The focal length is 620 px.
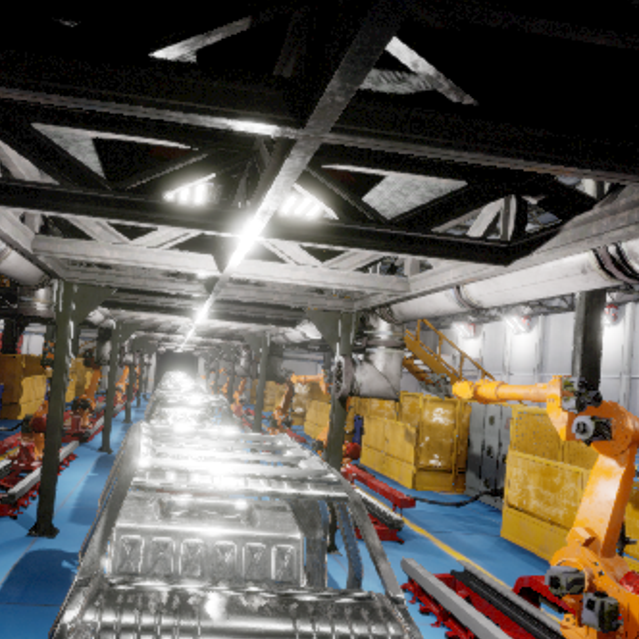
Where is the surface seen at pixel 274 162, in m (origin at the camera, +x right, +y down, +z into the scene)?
(-0.26, -0.83, 3.32)

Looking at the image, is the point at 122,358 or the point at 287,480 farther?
the point at 122,358

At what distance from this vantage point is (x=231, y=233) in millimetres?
4375

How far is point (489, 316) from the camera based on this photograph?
4748 cm

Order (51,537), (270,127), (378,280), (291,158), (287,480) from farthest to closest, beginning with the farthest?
(51,537) → (378,280) → (287,480) → (291,158) → (270,127)

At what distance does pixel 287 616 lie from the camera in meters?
2.88

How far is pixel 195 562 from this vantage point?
5.02m

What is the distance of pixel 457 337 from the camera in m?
55.6

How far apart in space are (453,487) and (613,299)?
1024 inches

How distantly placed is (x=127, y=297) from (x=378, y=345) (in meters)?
4.36

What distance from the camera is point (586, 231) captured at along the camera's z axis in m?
4.09

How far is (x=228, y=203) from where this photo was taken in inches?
252

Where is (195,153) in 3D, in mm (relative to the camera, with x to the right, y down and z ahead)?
(-905, -1180, 4356)

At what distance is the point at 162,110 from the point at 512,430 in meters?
10.1

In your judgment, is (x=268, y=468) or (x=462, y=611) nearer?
(x=268, y=468)

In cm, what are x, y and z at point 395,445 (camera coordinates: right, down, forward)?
(187, 330, 1627)

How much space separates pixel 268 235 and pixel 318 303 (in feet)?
14.0

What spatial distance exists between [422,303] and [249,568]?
333 cm

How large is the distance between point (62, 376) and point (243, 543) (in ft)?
13.2

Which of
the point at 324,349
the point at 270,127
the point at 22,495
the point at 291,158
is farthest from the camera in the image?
the point at 324,349

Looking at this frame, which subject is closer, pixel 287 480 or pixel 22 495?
pixel 287 480

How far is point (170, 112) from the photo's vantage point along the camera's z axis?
92.8 inches

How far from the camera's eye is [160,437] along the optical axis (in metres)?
4.88
